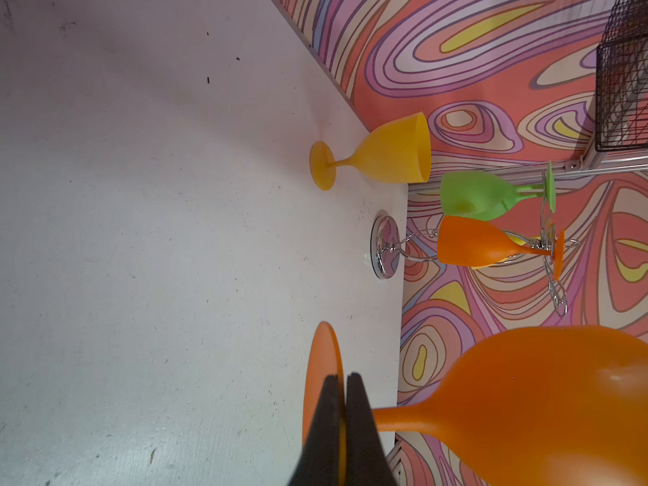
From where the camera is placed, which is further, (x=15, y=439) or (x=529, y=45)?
(x=529, y=45)

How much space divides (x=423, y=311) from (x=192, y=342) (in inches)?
27.90

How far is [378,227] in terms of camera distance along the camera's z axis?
2.049 ft

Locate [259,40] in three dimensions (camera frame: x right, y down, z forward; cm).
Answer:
(-8.0, -23.8, 34.2)

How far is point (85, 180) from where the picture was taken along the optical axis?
205 mm

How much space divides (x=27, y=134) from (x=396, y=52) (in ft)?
1.588

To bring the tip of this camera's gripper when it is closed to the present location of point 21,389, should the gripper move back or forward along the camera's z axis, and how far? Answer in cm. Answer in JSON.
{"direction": "forward", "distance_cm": 8.5}

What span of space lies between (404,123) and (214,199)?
24.6 centimetres

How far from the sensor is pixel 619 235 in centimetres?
60.7

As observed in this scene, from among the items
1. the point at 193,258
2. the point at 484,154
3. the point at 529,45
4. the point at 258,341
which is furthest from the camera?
the point at 484,154

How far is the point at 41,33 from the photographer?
18.6 centimetres

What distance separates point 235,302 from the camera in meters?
0.311

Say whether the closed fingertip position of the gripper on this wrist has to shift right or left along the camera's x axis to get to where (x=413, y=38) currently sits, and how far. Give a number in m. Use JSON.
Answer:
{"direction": "right", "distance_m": 0.143}

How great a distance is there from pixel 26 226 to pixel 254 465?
320 millimetres

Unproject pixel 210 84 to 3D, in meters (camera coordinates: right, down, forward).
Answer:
(-0.117, -0.154, 0.286)

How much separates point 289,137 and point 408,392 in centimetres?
75.1

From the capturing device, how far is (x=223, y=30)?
0.298 metres

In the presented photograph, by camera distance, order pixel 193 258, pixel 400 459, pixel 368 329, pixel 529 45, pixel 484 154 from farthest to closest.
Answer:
pixel 400 459, pixel 484 154, pixel 368 329, pixel 529 45, pixel 193 258

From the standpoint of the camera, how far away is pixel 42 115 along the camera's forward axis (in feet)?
0.611

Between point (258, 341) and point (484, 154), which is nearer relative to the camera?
point (258, 341)

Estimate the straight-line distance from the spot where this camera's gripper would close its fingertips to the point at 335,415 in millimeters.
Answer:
21

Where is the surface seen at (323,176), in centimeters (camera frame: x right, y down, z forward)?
(0.1, -10.4, 45.3)

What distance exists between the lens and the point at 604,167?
2.080 feet

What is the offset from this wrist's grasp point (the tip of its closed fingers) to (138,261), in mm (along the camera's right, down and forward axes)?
(-156, -36, 138)

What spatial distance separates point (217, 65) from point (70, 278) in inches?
9.05

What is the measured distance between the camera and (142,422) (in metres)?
0.236

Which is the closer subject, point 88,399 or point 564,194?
point 88,399
